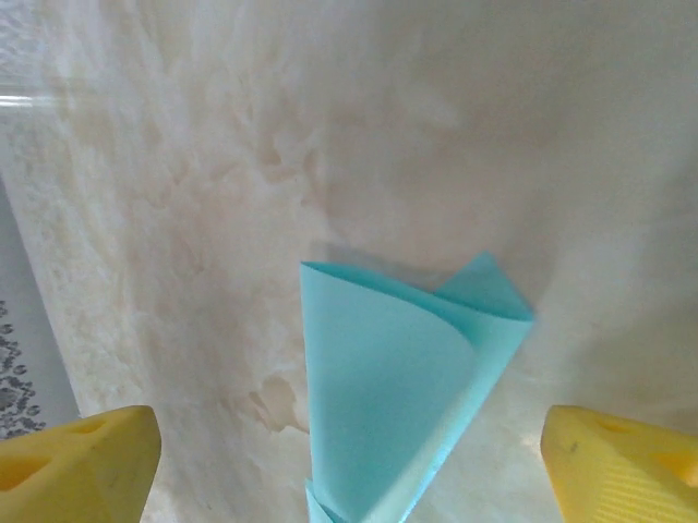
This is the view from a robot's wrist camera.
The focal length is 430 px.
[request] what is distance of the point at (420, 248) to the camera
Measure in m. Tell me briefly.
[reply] Looks like 0.118 m.
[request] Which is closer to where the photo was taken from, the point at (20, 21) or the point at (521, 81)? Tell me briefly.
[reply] That's the point at (521, 81).
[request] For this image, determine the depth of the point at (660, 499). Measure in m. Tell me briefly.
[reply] Maybe 0.060 m.
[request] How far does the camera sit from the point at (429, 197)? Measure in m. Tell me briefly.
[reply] 0.112 m.
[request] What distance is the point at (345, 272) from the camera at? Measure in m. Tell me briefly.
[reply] That's 0.139 m.
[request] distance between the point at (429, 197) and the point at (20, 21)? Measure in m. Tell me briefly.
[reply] My estimate is 0.389 m.
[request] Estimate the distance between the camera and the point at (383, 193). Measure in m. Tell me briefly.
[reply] Somewhere near 0.122 m.
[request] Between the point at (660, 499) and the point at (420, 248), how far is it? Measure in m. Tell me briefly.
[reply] Just about 0.073 m.
